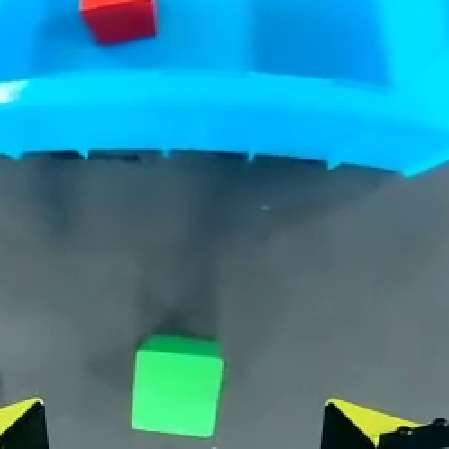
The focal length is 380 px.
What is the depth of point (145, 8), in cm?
12.6
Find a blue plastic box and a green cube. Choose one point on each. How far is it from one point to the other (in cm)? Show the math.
Blue plastic box: at (329, 26), depth ≈ 14.6 cm
Green cube: at (175, 368), depth ≈ 12.5 cm
Gap across the image ≈ 16.6 cm
Depth gap = 14.6 - 12.5 = 2.1 cm
Straight-line distance = √(gap across the image² + depth gap²) = √(16.6² + 2.1²) = 16.7 cm
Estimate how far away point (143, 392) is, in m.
0.126
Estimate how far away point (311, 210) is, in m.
0.152
